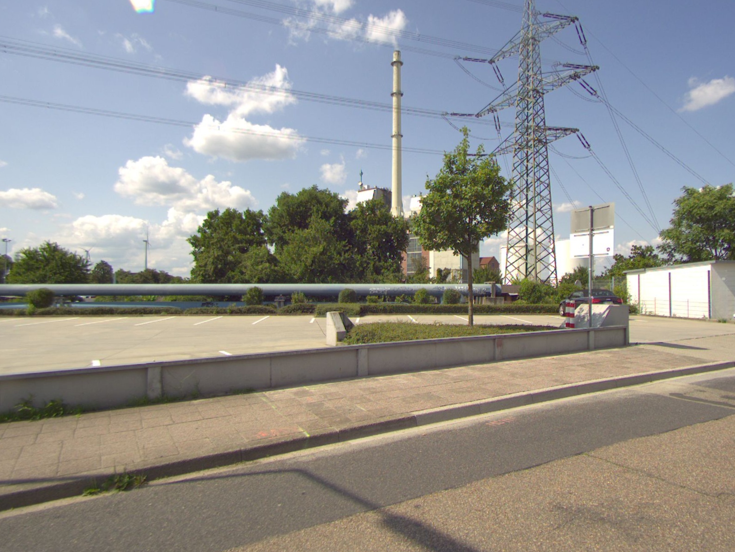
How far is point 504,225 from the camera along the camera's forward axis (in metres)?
10.8

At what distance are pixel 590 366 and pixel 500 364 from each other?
1556 millimetres

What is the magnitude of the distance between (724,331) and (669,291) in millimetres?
11277

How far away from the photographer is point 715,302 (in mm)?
21325

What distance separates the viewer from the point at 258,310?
25.0 m

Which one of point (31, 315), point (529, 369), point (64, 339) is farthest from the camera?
point (31, 315)

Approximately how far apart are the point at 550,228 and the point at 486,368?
69.0 metres

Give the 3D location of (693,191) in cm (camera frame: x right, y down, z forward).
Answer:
(2897, -718, 4013)

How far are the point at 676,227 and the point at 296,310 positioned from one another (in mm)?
39017

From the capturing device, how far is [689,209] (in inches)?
1554

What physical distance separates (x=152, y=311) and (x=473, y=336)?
21.2 meters

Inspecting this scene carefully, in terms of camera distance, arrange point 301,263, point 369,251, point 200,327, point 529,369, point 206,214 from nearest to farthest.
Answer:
point 529,369
point 200,327
point 301,263
point 369,251
point 206,214

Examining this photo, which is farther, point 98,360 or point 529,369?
point 98,360

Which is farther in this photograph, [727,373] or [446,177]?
[446,177]

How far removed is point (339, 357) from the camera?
23.2ft

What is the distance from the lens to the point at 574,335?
33.0 feet

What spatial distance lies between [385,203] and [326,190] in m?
9.90

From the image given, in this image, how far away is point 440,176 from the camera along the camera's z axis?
10.6 m

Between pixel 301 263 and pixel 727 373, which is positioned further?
pixel 301 263

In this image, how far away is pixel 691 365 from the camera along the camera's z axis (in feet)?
28.0

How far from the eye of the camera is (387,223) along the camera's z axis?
67.2 metres

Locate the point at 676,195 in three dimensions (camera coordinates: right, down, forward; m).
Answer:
(28.33, -7.12, 41.38)

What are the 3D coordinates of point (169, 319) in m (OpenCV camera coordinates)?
(-8.82, 1.88, 20.35)
